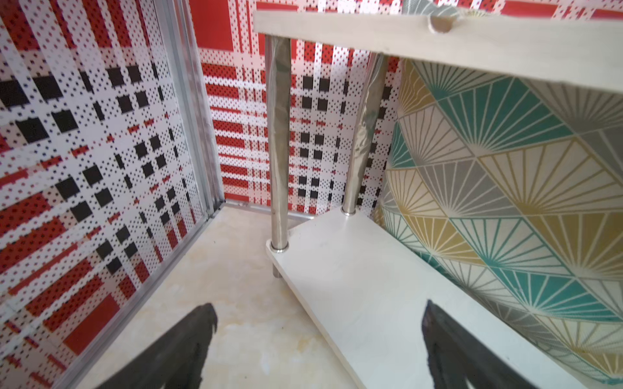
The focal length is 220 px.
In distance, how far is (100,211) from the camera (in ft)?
1.017

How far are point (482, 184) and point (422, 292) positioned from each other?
16.0cm

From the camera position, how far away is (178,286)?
35.8 centimetres

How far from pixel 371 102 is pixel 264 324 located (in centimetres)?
34.6

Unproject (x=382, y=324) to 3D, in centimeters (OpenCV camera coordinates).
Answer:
(8.4, 15.6, 27.3)

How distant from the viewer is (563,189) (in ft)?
0.671

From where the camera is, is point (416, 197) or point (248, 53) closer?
point (416, 197)

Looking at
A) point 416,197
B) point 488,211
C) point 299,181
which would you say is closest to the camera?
point 488,211

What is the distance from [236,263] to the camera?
40.1 centimetres

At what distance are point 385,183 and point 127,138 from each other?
16.34 inches

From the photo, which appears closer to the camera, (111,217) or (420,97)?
(420,97)

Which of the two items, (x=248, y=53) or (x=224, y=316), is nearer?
(x=224, y=316)

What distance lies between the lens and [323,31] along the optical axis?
0.138 metres

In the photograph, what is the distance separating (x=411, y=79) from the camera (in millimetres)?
289

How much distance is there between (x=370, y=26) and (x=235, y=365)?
0.359 metres

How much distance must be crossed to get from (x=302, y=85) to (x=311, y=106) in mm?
39

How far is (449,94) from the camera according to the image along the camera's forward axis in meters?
0.253

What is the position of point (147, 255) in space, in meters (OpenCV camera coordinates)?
(-0.312, 0.111, 0.406)

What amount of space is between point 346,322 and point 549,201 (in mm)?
245

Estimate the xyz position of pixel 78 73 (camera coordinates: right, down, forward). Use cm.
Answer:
(-28.2, -13.3, 26.0)

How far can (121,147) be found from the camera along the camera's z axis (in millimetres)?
325

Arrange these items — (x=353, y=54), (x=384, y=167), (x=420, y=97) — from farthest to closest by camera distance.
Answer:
(x=384, y=167) > (x=353, y=54) > (x=420, y=97)

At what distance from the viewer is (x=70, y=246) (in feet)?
0.922
